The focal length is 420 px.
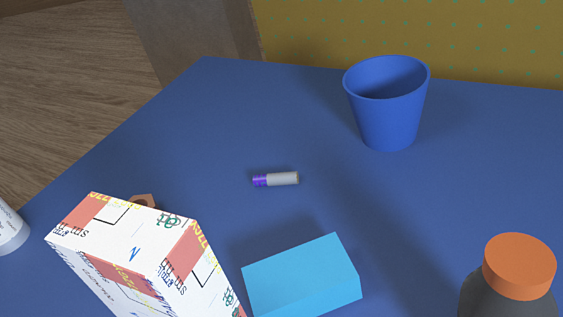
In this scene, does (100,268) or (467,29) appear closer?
(100,268)

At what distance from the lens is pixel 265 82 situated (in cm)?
64.1

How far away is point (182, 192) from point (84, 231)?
0.263 metres

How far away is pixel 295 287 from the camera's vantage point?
1.076 ft

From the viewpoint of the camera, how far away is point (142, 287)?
0.685ft

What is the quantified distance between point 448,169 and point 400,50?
40.0 cm

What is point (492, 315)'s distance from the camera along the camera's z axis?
20.8 cm

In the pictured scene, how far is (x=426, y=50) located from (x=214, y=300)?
0.641 metres

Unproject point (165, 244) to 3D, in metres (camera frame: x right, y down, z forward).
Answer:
(-0.058, 0.043, 0.208)

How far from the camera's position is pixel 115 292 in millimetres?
241

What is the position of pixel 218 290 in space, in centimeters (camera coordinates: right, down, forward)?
(-3.7, 7.8, 24.7)

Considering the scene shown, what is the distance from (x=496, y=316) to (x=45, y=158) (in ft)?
6.884

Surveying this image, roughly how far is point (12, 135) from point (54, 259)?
2.073m

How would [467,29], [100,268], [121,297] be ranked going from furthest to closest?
[467,29] > [121,297] > [100,268]

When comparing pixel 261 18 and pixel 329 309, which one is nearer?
pixel 329 309

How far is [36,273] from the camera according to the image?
443mm

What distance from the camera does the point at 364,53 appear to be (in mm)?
809

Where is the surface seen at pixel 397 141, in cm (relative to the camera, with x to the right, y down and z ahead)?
(12.7, -1.8, 45.4)

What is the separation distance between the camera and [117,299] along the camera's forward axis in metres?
0.252

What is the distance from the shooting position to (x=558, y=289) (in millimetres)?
316

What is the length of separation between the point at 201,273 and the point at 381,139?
28.5cm

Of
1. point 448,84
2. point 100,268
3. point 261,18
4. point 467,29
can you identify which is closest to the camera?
point 100,268

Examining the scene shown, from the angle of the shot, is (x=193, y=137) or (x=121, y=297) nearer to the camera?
(x=121, y=297)
